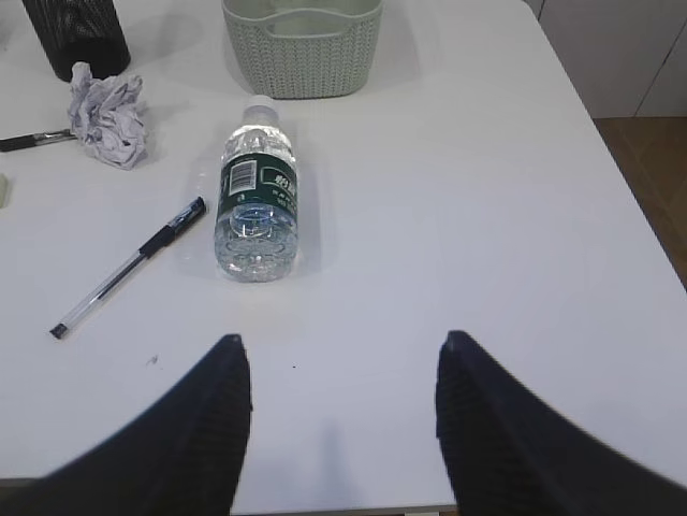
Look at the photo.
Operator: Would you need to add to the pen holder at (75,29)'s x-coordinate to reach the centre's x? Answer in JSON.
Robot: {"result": "yes"}
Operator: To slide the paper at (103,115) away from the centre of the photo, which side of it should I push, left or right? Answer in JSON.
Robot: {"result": "right"}
